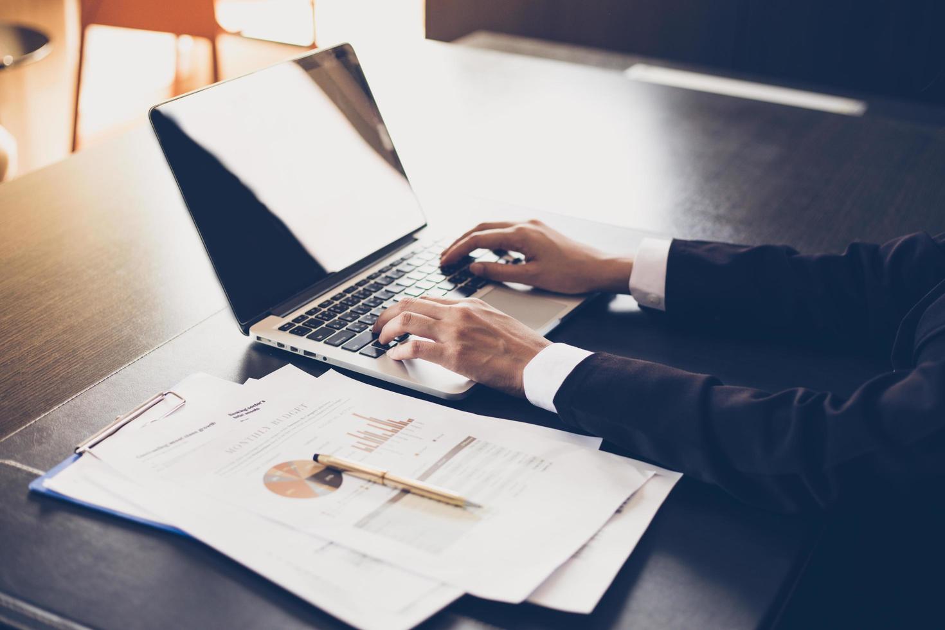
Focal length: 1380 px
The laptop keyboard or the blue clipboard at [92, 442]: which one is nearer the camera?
blue clipboard

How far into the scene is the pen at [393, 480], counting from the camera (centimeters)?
94.1

